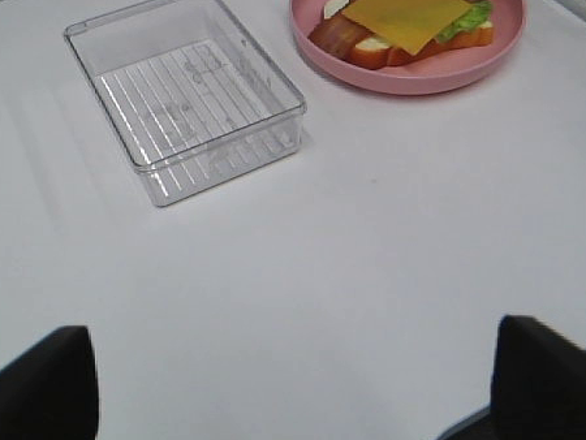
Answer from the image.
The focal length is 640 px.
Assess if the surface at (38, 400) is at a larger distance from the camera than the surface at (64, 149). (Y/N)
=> N
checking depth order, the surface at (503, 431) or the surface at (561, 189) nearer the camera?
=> the surface at (503, 431)
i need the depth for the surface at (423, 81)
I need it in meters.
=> 0.513 m
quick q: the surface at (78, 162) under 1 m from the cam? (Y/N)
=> Y
